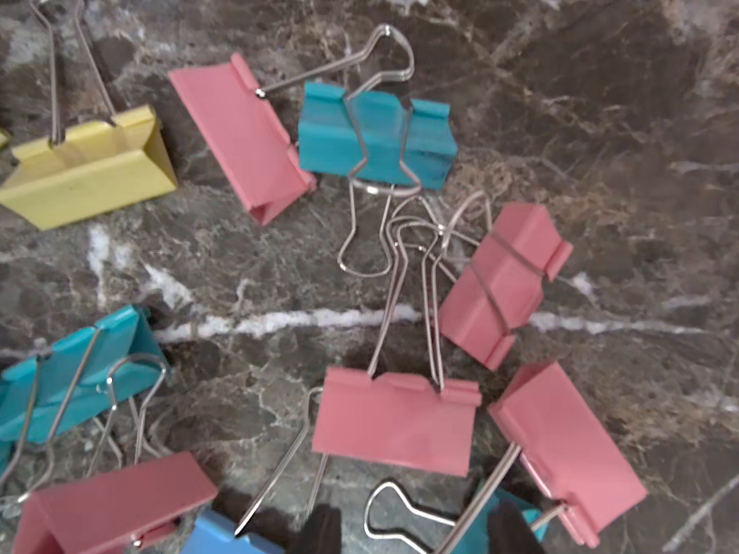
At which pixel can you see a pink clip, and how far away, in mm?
(396, 423), 130 mm

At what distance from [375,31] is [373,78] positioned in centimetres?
1.7

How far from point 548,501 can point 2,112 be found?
24.3 centimetres

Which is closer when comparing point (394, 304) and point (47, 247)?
point (394, 304)

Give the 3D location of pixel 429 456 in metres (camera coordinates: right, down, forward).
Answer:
(0.020, 0.054, 0.130)

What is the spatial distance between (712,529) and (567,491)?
0.066 meters

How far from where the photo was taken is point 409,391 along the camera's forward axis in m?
0.132

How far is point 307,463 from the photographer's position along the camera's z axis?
0.502 ft

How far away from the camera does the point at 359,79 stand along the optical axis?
0.524 ft

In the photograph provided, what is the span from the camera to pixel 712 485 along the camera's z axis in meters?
0.139

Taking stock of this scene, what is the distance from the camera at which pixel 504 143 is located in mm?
153

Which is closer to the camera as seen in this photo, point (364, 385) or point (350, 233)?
point (364, 385)

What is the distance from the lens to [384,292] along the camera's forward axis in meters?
0.154

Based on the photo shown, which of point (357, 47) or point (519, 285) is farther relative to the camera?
point (357, 47)

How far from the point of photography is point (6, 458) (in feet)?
0.506

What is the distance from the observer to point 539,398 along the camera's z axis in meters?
0.130

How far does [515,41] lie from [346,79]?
65mm

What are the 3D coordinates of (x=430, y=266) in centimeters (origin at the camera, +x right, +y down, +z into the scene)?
(2.4, -0.4, 15.3)
